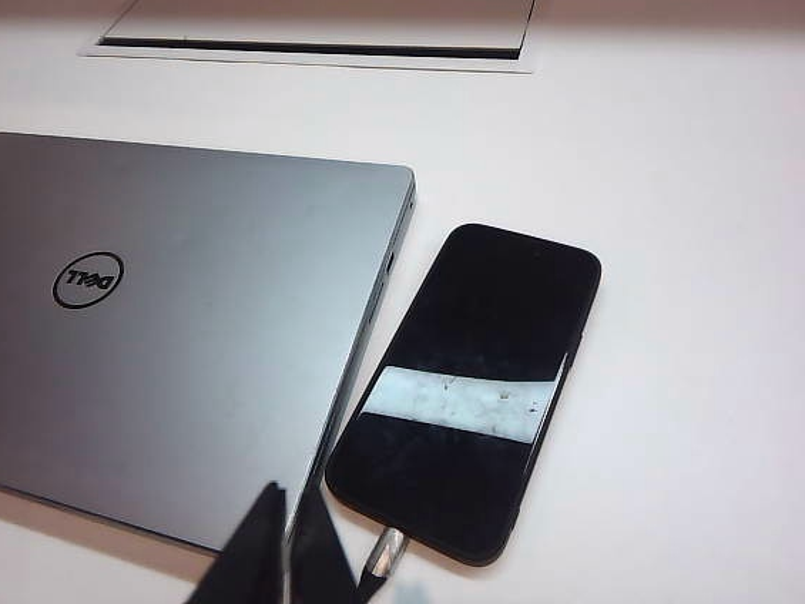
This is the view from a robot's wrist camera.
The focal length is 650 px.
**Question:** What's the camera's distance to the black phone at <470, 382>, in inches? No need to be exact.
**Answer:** 12

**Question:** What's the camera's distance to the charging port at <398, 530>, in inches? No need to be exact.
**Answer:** 10

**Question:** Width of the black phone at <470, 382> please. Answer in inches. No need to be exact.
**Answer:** 3

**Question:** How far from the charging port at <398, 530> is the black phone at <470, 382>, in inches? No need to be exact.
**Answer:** 3

